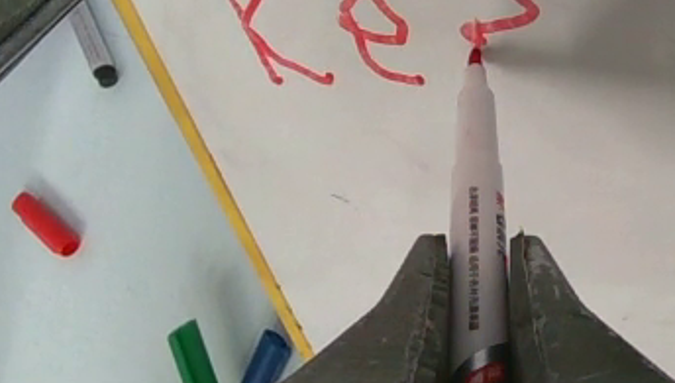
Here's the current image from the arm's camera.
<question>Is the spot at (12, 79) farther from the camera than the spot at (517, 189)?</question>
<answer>Yes</answer>
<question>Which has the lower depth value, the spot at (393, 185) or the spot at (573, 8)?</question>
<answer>spot at (573, 8)</answer>
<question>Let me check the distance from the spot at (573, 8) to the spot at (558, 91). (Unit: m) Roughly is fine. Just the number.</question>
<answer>0.02</answer>
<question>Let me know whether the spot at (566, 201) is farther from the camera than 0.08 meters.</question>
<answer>Yes</answer>
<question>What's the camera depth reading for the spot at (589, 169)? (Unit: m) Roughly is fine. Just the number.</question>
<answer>0.19</answer>
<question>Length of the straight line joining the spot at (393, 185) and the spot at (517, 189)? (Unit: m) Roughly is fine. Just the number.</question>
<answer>0.04</answer>
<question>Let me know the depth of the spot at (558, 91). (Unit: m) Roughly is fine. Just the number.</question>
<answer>0.18</answer>
